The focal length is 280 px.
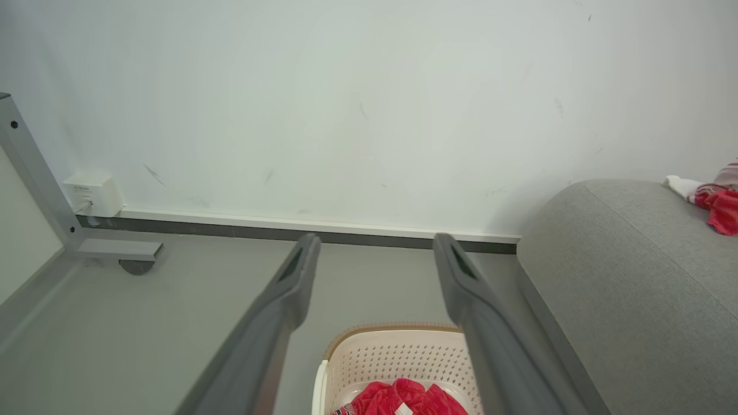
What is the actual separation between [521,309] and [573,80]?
0.530 metres

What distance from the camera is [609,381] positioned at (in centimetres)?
43.5

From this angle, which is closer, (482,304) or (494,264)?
(482,304)

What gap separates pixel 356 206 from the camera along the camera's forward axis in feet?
2.471

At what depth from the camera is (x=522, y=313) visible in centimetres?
67.2

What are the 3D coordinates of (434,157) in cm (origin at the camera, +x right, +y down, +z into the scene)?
(15.7, -15.0, 67.8)

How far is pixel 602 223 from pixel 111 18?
37.84 inches

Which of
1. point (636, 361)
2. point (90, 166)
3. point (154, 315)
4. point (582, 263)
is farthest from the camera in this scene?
point (90, 166)

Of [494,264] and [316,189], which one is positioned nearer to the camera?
[316,189]

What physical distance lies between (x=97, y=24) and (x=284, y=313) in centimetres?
73.6

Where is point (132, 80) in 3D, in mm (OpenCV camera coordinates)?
(-472, -279, 547)

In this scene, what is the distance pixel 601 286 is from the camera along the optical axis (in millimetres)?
468

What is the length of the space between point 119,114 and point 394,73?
1.931 ft

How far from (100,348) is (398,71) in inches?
30.86

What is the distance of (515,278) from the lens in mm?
794

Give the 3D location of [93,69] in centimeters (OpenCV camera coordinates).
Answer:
(-54.3, -29.6, 53.0)

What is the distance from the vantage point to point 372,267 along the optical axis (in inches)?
30.21

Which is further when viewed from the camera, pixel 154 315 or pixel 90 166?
pixel 90 166

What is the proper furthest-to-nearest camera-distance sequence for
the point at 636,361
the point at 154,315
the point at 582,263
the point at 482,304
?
the point at 154,315
the point at 582,263
the point at 636,361
the point at 482,304

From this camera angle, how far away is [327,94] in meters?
0.582

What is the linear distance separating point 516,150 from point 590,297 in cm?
36.0

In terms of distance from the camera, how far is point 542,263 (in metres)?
0.608

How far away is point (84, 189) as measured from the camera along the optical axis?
0.629 metres
